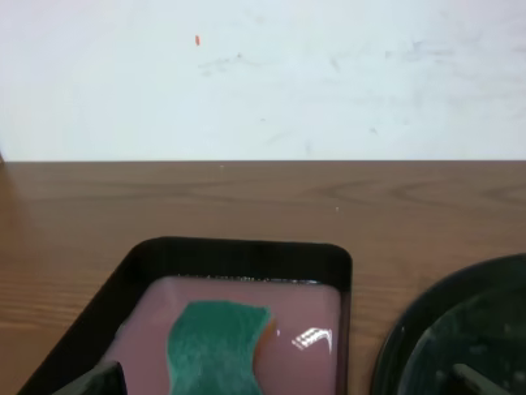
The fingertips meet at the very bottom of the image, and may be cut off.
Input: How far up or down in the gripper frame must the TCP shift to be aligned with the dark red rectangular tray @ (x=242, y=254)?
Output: Down: 0.105 m
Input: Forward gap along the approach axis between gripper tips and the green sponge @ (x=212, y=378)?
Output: Around 0.123 m
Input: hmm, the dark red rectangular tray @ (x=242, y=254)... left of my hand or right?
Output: Left
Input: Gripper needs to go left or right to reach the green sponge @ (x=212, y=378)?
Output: Left
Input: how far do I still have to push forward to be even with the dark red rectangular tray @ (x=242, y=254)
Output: Around 0.253 m
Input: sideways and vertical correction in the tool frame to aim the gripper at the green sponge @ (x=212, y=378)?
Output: Left: 0.044 m and down: 0.120 m
